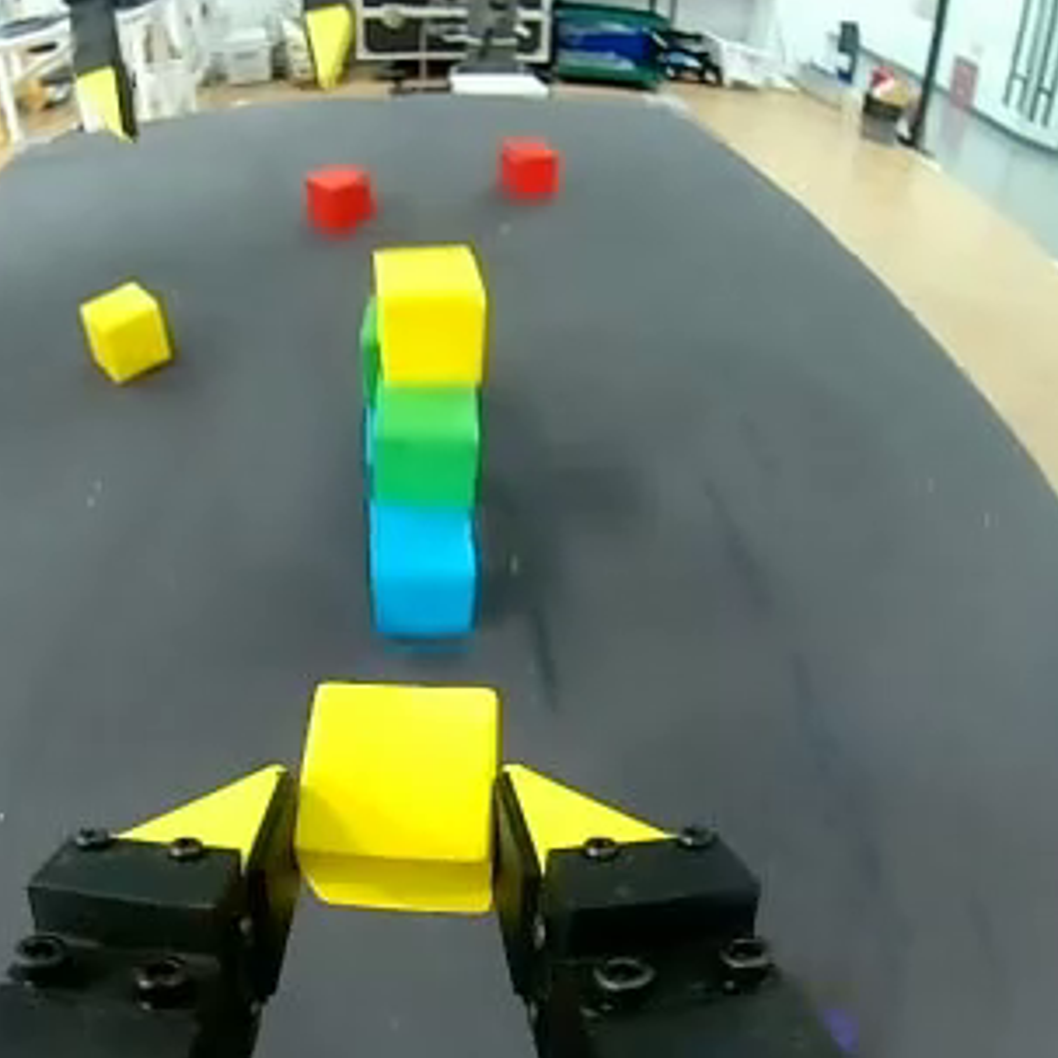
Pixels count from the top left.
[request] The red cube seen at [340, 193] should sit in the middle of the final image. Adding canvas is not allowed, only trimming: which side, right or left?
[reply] Right.
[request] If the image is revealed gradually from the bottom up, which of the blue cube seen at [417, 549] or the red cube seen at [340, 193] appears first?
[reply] The blue cube.
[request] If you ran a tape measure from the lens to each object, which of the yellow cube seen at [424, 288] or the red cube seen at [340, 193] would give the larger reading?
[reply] The red cube.
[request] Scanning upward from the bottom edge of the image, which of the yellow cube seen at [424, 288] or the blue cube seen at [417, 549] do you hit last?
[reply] The yellow cube.
